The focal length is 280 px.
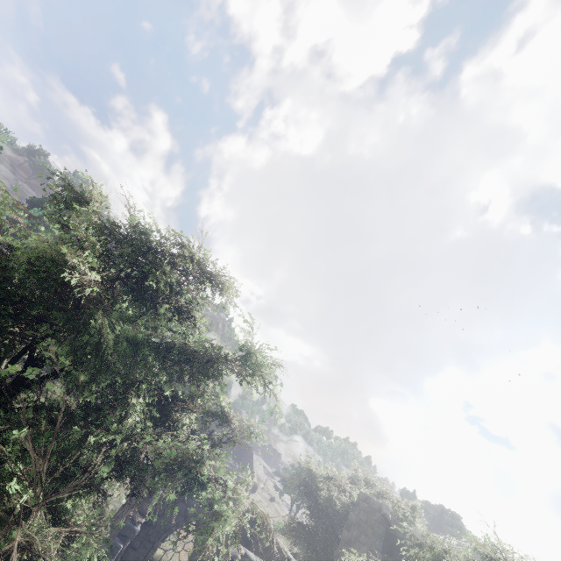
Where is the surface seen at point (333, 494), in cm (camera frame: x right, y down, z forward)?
(319, 1289, 1688)

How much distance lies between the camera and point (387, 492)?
17297mm

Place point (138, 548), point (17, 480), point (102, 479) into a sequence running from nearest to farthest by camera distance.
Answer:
point (17, 480) < point (102, 479) < point (138, 548)

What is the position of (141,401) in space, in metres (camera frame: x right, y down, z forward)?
(-2.40, 2.09, 4.84)

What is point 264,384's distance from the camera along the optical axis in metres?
4.76

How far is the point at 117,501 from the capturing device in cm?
1498

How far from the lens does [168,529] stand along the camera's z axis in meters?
11.6

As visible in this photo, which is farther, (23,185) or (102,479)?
(23,185)

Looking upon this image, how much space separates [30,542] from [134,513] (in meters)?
10.3

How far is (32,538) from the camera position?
2.24m

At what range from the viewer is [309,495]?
19.2 m

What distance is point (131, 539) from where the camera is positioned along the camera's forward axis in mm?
9555

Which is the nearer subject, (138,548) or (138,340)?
(138,340)

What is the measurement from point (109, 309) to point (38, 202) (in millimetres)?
35723

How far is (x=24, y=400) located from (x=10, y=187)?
101162 mm

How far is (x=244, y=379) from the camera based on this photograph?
4.72 m

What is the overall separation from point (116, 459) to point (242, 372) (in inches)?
92.4

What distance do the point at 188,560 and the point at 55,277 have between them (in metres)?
14.6

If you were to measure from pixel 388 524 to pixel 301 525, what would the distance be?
25.0 ft

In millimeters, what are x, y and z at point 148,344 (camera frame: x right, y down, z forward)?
(-2142, 1046, 4555)

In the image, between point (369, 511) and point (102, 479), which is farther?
point (369, 511)

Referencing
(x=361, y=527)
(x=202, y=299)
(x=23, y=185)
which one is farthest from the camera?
(x=23, y=185)

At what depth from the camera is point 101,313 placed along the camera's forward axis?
3412mm
